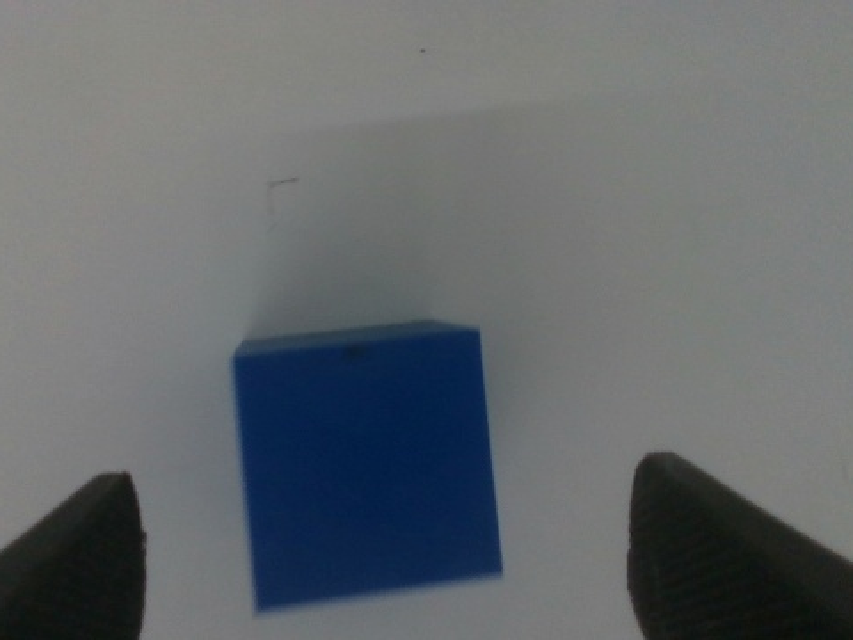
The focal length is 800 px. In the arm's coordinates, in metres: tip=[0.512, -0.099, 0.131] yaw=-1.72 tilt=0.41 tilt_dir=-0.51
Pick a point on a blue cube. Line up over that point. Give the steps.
Blue cube: pixel (359, 399)
Spot straight below the gripper: (353, 475)
Offset right in the picture ~ 0.002 m
Offset up in the picture ~ 0.015 m
Picture right, in the arm's axes = (cos(yaw), sin(yaw)) = (cos(-1.72), sin(-1.72)) = (-0.149, -0.989)
Picture up, in the arm's axes = (-sin(yaw), cos(yaw)) = (0.989, -0.149)
Move = offset right * picture right + offset up * picture up = 0.002 * (-0.149, -0.989) + 0.015 * (0.989, -0.149) = (0.015, -0.004) m
New position = tip + move = (0.512, -0.099) + (0.015, -0.004) = (0.527, -0.103) m
Distance to move = sqrt(0.015**2 + (-0.004)**2) = 0.016 m
Lined up to begin with (within 0.02 m)? 0.016 < 0.02, so yes
